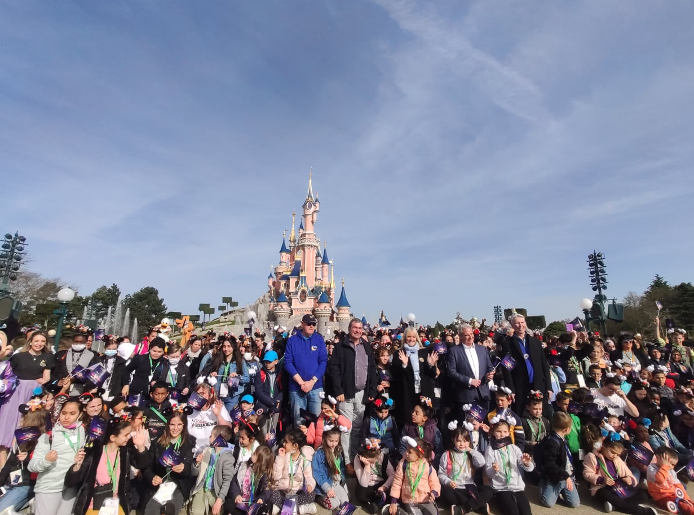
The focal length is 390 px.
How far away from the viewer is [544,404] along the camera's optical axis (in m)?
6.00

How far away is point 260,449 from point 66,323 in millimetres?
52405

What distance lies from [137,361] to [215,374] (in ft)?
4.55

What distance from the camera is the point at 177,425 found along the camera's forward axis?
4620 millimetres

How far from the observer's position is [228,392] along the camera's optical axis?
6662mm

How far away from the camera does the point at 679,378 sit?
696 centimetres

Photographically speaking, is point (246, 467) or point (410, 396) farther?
point (410, 396)

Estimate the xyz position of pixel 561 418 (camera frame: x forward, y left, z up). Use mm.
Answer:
(4891, -2686, -2023)

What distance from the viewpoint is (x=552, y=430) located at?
17.4 feet

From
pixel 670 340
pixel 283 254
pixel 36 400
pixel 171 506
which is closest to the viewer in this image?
pixel 171 506

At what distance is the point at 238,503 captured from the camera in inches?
171

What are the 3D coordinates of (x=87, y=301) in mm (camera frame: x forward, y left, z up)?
(54589, 36304, -6207)

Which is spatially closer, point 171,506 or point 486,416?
point 171,506

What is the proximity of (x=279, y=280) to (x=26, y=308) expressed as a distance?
3509cm

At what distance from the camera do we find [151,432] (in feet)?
15.8

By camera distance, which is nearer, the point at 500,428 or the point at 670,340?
the point at 500,428

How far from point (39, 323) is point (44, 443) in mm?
44653

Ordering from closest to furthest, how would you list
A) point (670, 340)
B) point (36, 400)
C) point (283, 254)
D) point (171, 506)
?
point (171, 506) → point (36, 400) → point (670, 340) → point (283, 254)

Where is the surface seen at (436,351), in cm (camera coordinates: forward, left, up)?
(621, -142, -151)

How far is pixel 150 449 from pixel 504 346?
5300mm

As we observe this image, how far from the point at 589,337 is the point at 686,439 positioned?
7.90ft

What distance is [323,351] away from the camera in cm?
625

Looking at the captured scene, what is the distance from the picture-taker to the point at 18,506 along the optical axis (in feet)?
14.3
